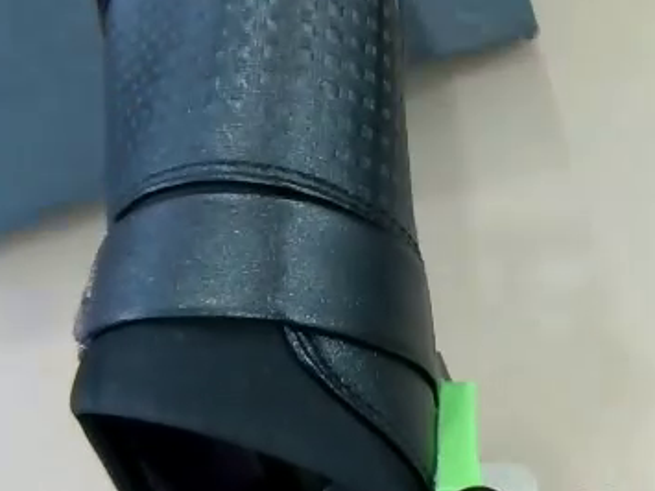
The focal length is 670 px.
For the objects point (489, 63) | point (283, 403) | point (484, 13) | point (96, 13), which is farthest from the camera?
point (489, 63)

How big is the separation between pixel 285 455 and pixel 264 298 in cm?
2.4

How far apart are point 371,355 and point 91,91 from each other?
319mm

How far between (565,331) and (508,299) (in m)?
0.04

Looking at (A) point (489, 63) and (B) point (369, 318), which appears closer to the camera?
(B) point (369, 318)

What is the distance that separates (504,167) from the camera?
38.5 centimetres

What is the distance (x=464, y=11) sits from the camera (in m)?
0.33

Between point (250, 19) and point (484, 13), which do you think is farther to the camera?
point (484, 13)

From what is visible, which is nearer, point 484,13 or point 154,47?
point 154,47

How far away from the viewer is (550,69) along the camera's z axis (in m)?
0.38

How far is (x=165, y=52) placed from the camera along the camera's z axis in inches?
4.63

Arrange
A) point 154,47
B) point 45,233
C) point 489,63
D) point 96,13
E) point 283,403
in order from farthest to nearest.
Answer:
point 45,233
point 489,63
point 96,13
point 154,47
point 283,403

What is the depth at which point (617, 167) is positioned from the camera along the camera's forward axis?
36.9 cm

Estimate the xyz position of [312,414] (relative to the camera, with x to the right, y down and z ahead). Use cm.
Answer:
(-0.3, 2.5, 9.9)

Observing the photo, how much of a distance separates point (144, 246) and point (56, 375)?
0.39 meters

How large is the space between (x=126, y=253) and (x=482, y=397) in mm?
311

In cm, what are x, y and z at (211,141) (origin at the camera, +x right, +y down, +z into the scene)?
(-2.0, -1.7, 10.9)

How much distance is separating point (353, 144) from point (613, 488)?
1.089ft

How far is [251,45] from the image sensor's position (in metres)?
0.11

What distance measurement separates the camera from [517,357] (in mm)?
375

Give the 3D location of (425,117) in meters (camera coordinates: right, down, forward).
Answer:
(0.058, -0.078, 0.398)

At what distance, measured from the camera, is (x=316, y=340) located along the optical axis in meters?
0.10

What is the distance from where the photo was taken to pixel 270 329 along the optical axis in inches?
3.96
